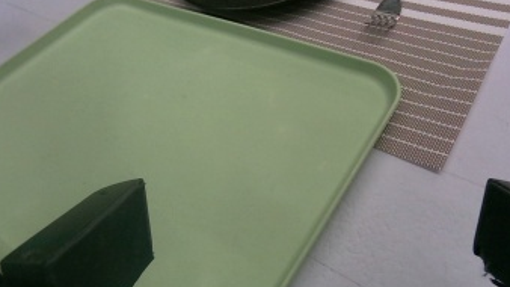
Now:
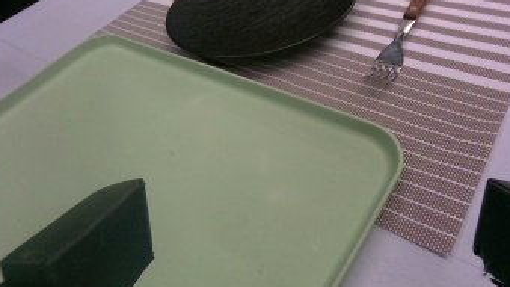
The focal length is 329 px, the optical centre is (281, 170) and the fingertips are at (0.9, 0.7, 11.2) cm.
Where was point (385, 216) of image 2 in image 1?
[384, 141]
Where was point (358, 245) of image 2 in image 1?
[359, 162]
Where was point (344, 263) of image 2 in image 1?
[347, 178]
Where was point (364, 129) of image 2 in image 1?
[365, 68]
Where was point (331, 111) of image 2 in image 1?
[333, 52]
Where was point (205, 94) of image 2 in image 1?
[214, 45]
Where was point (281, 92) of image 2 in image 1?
[286, 39]
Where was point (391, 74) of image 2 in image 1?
[390, 22]
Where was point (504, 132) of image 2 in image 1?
[494, 69]
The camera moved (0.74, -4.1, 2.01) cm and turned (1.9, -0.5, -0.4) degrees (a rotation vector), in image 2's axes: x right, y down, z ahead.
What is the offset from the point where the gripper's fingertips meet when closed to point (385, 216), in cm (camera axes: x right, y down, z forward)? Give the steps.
In image 1: (384, 141)
Lens distortion: small
With the camera's turn undone = (384, 141) rotated by (-1.9, 0.5, 0.4) degrees = (387, 153)
Parallax in y = 153 - 216 = -63 px
Pixels from centre = 153 - 170 = -17 px
Depth = (focal length · move down - pixels from centre · move ahead) / parallax = (329 · (-4.1) - (-17) · 2.01) / (-63) = (-1348.9 - (-34.17)) / (-63) = -1314.73 / (-63) = 20.9 cm
Right of the camera = (x - centre x) · depth / focal length = (385 - 281) · 20.9 / 329 = 6.6 cm
Down from the camera = (y - centre y) · depth / focal length = (216 - 170) · 20.9 / 329 = 2.9 cm
From the fingertips = (right, down, depth) - fingertips = (6.6, 2.9, 20.9) - (0.9, 0.7, 11.2) = (5.7, 2.2, 9.7) cm
Between the fingers? no
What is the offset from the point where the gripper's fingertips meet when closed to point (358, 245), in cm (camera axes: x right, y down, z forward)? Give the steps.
In image 1: (359, 162)
Lens distortion: small
With the camera's turn undone = (359, 162) rotated by (-1.9, 0.5, 0.4) degrees = (362, 173)
Parallax in y = 173 - 245 = -72 px
Pixels from centre = 173 - 170 = 3 px
Depth = (focal length · move down - pixels from centre · move ahead) / parallax = (329 · (-4.1) - 3 · 2.01) / (-72) = (-1348.9 - 6.03) / (-72) = -1354.93 / (-72) = 18.8 cm
Right of the camera = (x - centre x) · depth / focal length = (358 - 281) · 18.8 / 329 = 4.4 cm
Down from the camera = (y - centre y) · depth / focal length = (245 - 170) · 18.8 / 329 = 4.3 cm
From the fingertips = (right, down, depth) - fingertips = (4.4, 4.3, 18.8) - (0.9, 0.7, 11.2) = (3.5, 3.6, 7.6) cm
Between the fingers? no
